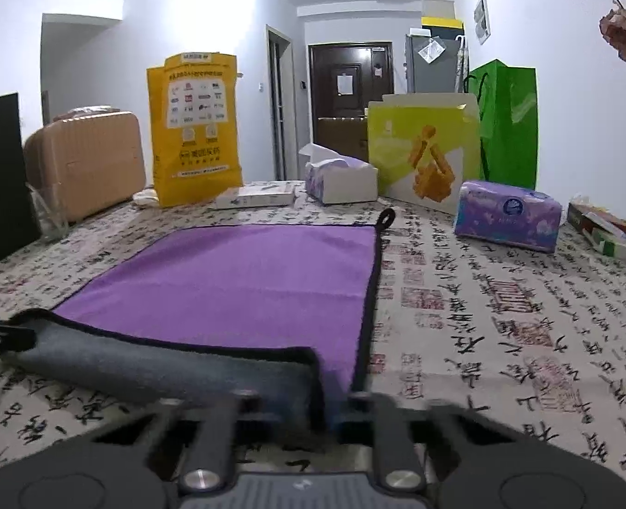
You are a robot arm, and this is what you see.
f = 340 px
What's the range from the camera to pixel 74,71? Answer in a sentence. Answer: Looking through the camera, pixel 74,71 is about 2.93 meters away.
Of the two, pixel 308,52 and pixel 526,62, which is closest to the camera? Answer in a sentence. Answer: Out of pixel 308,52 and pixel 526,62, closest to the camera is pixel 526,62.
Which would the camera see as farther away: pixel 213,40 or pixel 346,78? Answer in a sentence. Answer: In terms of distance to the camera, between pixel 213,40 and pixel 346,78 the larger belongs to pixel 346,78.
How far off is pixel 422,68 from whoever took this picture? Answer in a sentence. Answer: Pixel 422,68 lies at roughly 2.71 meters from the camera.
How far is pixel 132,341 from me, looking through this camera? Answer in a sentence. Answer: The image puts pixel 132,341 at a depth of 0.19 meters.
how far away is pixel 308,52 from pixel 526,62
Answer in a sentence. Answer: Pixel 308,52 lies at a distance from pixel 526,62 of about 4.02 meters.
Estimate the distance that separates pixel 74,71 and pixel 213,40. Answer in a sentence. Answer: The actual distance between pixel 74,71 and pixel 213,40 is close to 1.96 meters.
